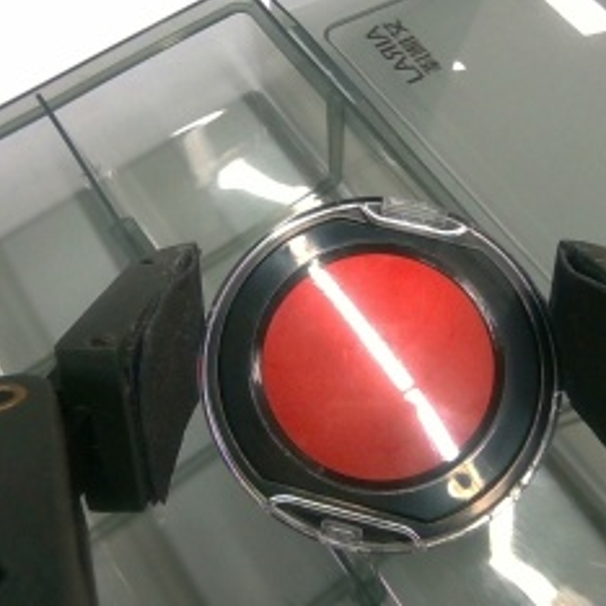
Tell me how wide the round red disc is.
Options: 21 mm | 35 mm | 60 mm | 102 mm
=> 35 mm
